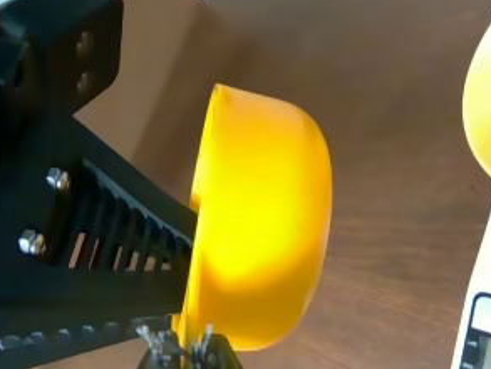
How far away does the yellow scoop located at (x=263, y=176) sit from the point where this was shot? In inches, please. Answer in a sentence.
Seen from the camera, the yellow scoop located at (x=263, y=176) lies at a depth of 4.6 inches.
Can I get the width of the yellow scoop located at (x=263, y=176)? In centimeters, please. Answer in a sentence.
From the image, the width of the yellow scoop located at (x=263, y=176) is estimated at 2.9 centimeters.
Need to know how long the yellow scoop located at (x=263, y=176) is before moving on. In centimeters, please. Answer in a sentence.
Tip to tip, the yellow scoop located at (x=263, y=176) measures about 5.8 centimeters.
